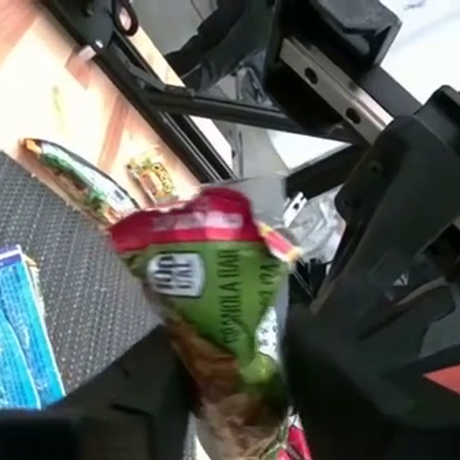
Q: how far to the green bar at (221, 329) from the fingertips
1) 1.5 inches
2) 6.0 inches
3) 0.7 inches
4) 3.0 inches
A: 1
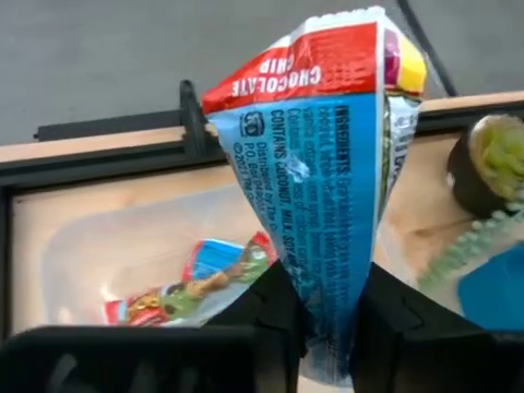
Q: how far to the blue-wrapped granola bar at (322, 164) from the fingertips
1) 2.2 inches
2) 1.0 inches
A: 1
